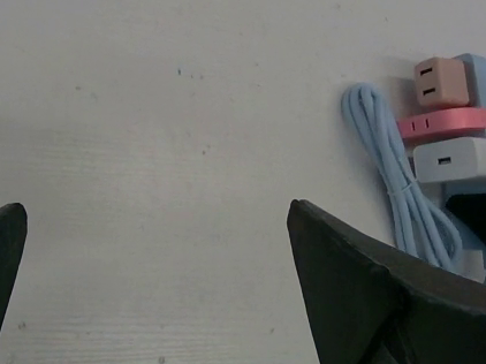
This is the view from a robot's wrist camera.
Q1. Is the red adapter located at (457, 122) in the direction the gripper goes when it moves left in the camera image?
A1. no

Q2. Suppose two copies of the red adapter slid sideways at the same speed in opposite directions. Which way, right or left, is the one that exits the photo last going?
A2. left

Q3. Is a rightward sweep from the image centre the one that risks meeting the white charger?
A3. yes

